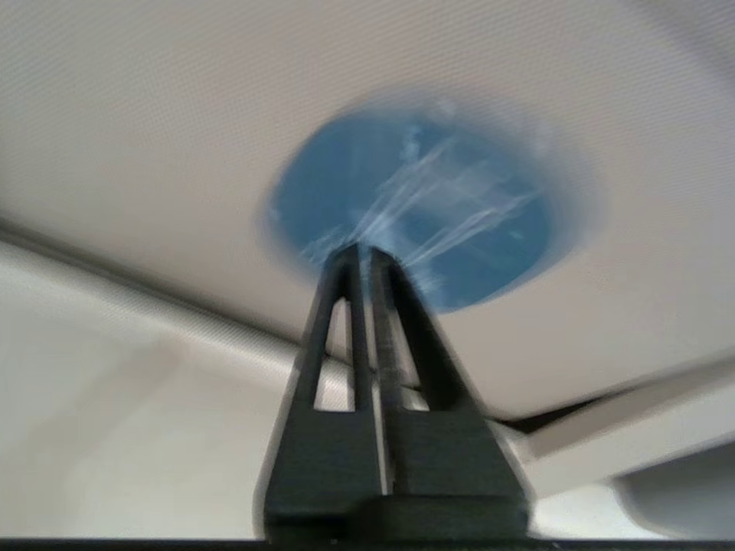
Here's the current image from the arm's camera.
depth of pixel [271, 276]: 19.7 cm
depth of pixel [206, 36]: 13.5 cm
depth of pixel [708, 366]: 23.5 cm
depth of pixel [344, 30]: 13.2 cm
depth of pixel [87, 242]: 20.1 cm
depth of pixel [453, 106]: 13.9 cm
